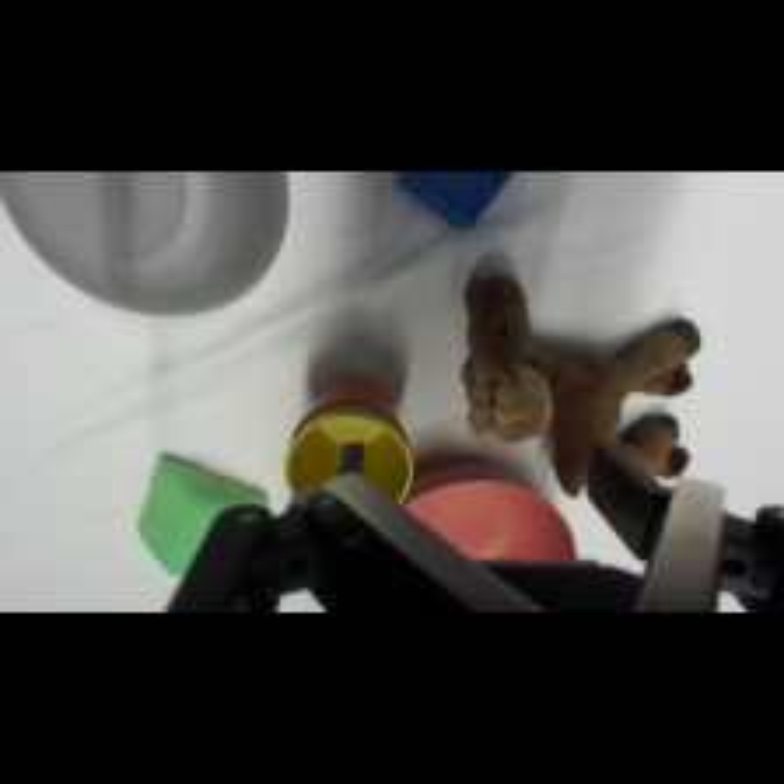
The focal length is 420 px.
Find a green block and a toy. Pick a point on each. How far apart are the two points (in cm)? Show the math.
Green block: at (183, 502), depth ≈ 33.8 cm
Toy: at (519, 390), depth ≈ 29.2 cm
Offset in the image plane ≈ 26.9 cm
Depth offset = 33.8 - 29.2 = 4.6 cm
Straight-line distance = sqrt(offset in the image plane^2 + depth offset^2) = sqrt(26.9^2 + 4.6^2) = 27.3 cm
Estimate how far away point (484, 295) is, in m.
0.29
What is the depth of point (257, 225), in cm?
27.3
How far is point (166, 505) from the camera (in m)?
0.35
